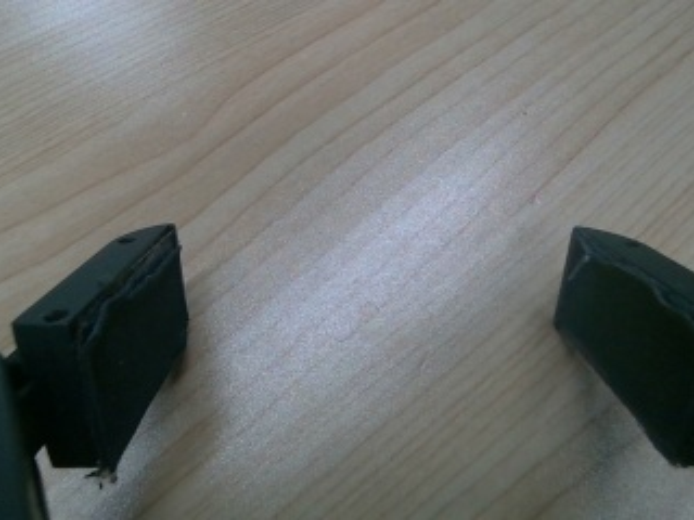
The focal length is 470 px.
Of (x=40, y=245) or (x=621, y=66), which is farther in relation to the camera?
(x=621, y=66)

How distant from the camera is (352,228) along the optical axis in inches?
4.46

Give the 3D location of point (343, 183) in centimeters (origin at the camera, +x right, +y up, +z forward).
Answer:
(-0.1, 1.9, 11.8)

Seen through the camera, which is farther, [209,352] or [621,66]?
[621,66]

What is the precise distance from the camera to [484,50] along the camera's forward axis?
0.457 feet

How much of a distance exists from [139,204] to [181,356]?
40mm

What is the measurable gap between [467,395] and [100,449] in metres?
0.07

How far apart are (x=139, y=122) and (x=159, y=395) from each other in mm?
72

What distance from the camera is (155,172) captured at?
0.386 feet

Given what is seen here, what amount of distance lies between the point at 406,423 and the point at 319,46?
0.11 meters

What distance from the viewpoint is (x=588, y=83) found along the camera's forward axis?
5.34 inches

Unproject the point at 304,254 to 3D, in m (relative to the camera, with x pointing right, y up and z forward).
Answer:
(-0.010, 0.001, 0.110)

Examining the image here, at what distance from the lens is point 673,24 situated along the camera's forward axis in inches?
5.80

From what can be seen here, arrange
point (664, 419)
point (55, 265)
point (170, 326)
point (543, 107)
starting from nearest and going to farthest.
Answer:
point (664, 419) < point (170, 326) < point (55, 265) < point (543, 107)

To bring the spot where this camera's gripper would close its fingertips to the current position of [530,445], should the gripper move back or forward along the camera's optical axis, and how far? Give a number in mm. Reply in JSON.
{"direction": "back", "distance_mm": 17}

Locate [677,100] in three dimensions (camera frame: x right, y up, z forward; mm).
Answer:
(94, 45, 134)

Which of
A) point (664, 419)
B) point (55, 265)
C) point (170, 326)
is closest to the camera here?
point (664, 419)

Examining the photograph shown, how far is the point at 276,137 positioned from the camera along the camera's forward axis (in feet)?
0.41

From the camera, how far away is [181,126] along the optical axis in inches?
4.88

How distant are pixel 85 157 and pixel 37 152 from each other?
0.01 metres

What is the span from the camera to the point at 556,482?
9.2 centimetres

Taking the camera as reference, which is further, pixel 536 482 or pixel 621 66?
pixel 621 66

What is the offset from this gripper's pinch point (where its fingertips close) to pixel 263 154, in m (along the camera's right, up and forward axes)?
(-0.030, 0.029, 0.009)

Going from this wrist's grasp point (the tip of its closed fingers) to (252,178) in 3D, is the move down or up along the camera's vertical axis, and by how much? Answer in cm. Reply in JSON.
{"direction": "up", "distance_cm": 2.2}

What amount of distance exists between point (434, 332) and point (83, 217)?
0.09 meters

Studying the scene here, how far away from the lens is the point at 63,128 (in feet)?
0.40

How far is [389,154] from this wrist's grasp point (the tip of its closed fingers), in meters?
0.03
